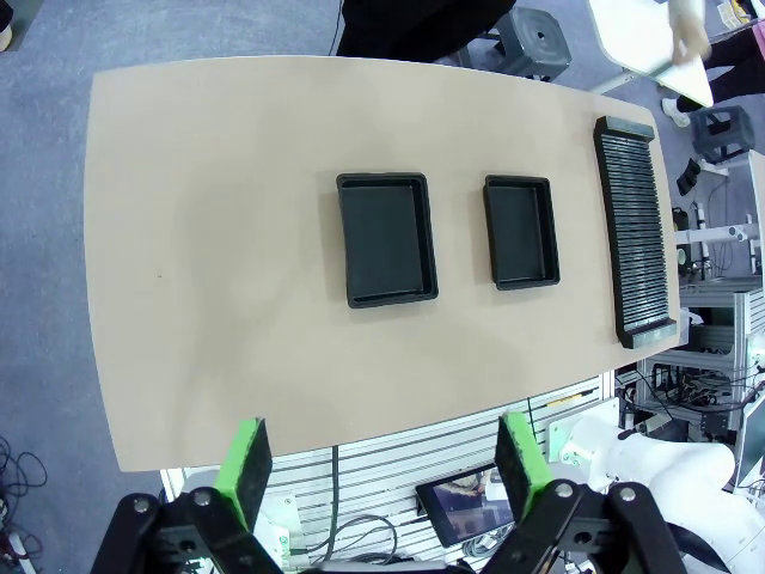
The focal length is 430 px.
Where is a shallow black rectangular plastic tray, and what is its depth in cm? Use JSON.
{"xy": [384, 206], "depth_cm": 63.8}
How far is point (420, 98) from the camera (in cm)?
65.8
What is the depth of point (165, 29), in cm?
126.2
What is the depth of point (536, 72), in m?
1.419
